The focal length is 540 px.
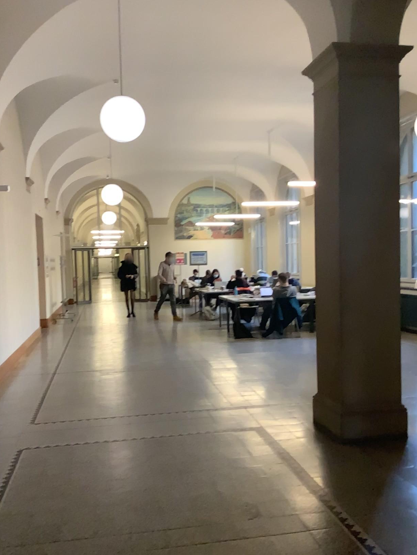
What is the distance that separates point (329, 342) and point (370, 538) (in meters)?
2.11

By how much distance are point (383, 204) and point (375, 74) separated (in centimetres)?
108

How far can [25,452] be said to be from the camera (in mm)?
4375

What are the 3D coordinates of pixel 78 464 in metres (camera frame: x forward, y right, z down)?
(4.08, -0.98, 1.42)

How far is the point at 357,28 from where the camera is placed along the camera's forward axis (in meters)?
4.48

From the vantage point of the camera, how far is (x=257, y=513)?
327cm

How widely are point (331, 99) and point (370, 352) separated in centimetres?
217

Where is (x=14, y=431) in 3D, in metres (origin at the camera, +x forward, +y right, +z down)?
(4.89, -1.76, 1.40)

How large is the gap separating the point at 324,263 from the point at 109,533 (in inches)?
114

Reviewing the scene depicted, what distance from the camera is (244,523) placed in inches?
124

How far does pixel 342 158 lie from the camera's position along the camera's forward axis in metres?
4.58

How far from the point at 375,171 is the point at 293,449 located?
2.37 m

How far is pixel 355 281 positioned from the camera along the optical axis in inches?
181

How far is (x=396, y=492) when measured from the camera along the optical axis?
353 centimetres

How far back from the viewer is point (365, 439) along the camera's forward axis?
4.52 meters

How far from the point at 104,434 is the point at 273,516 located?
6.65ft

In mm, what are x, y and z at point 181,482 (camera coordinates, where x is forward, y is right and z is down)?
(3741, -190, 1422)

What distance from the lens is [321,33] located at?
15.8 ft
